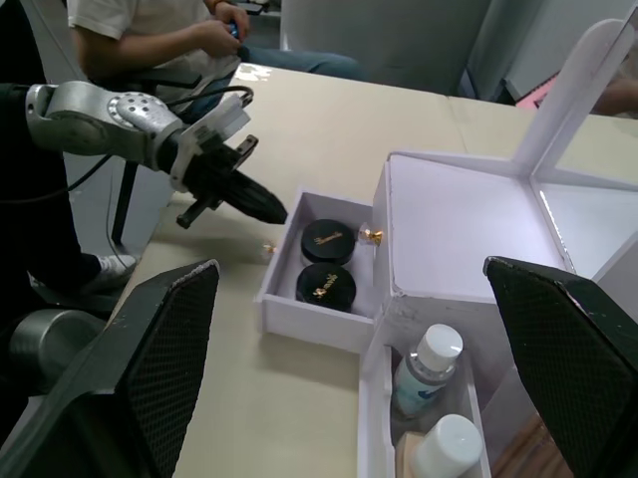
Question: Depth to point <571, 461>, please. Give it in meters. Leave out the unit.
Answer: 0.071

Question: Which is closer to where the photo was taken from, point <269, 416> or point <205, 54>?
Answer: point <269, 416>

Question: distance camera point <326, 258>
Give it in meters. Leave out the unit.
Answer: 0.357

